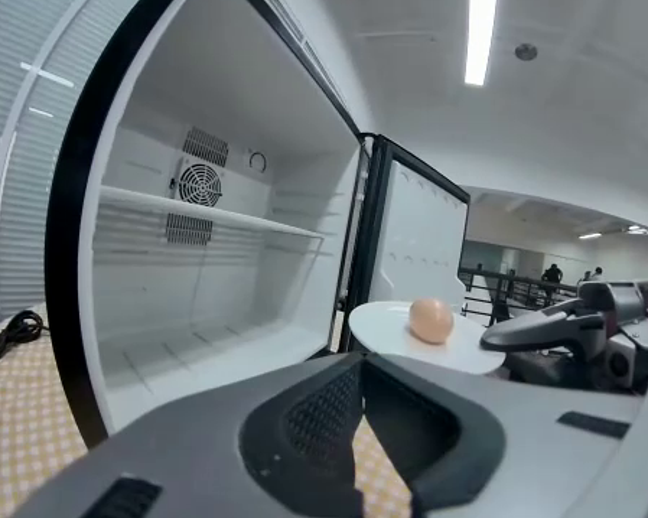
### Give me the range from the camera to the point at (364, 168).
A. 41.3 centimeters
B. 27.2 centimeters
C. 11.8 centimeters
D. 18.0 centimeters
A. 41.3 centimeters

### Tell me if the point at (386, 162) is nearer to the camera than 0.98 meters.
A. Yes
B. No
A. Yes

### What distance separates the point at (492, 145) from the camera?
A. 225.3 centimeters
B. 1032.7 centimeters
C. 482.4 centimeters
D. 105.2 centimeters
A. 225.3 centimeters

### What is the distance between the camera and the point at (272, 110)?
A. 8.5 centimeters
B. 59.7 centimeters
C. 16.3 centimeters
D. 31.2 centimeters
D. 31.2 centimeters

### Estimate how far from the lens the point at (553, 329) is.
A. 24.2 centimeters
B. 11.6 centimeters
B. 11.6 centimeters

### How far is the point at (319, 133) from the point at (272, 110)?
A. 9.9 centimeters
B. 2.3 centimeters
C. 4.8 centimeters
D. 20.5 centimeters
A. 9.9 centimeters

